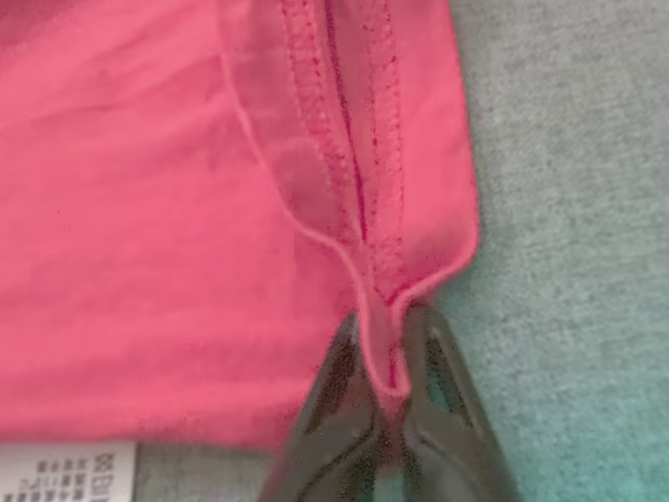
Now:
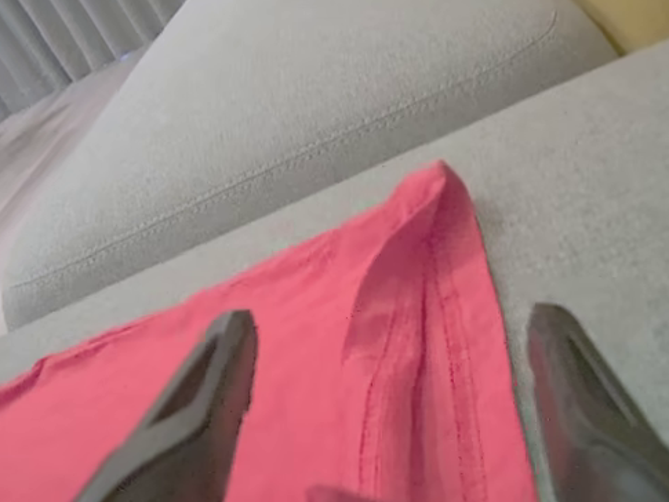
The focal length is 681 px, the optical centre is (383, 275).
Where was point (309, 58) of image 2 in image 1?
out of view
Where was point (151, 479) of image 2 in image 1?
on the gripper
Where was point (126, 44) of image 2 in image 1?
out of view
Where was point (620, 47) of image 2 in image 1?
out of view
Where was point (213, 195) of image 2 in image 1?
out of view
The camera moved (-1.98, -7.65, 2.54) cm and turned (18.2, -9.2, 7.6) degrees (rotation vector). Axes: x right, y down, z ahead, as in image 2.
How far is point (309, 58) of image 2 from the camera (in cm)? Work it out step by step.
In image 1: out of view, so can't triangulate
Depth ≈ 57.8 cm
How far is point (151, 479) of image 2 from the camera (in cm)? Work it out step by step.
In image 1: it moves with the camera, so can't triangulate
Depth ≈ 7.6 cm
